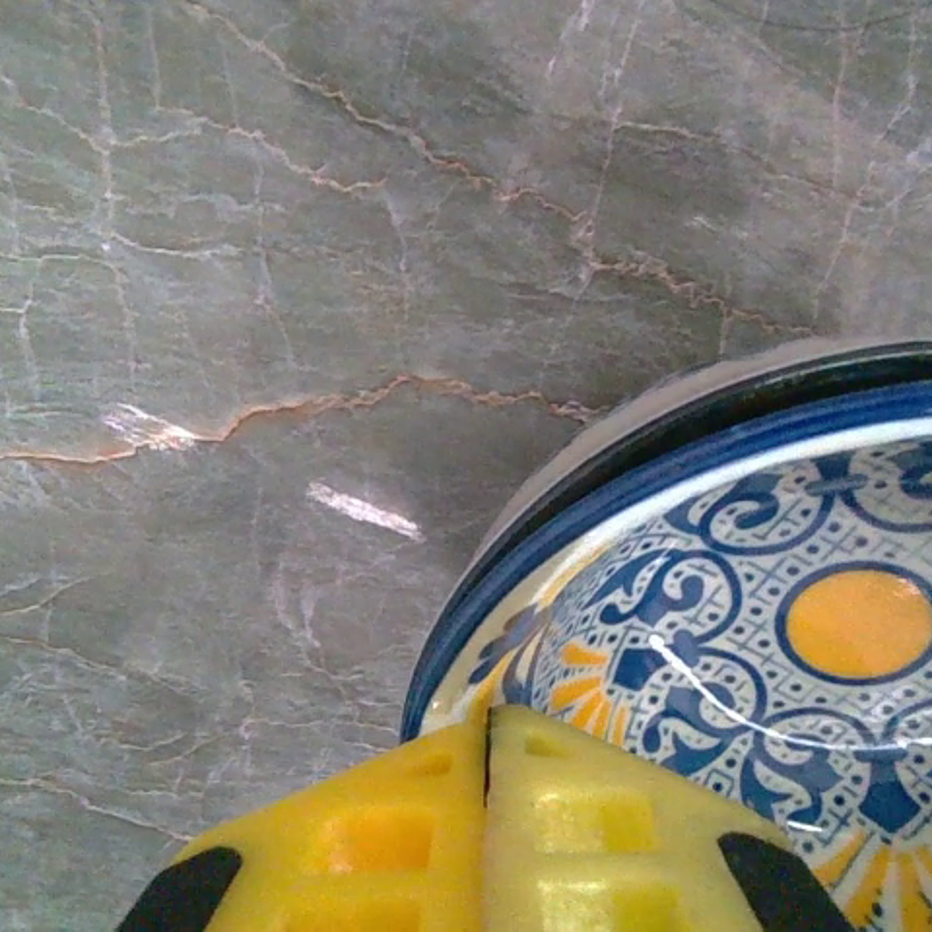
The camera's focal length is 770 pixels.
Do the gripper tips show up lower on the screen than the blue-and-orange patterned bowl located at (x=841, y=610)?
yes
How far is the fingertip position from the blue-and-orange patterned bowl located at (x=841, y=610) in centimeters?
roughly 6.6 centimetres
